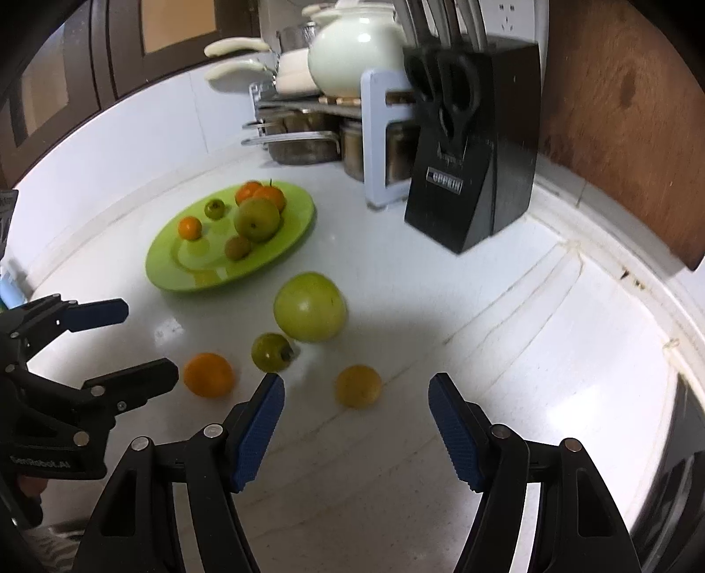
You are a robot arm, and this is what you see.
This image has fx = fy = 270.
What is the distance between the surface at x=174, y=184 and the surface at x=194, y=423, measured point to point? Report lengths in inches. 20.9 in
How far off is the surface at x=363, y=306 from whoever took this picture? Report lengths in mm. 222 mm
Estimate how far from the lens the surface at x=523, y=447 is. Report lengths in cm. 6.2 cm
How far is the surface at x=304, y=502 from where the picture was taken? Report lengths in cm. 12.6 cm
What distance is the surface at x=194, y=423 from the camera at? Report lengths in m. 0.156 m
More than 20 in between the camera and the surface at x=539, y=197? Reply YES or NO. NO
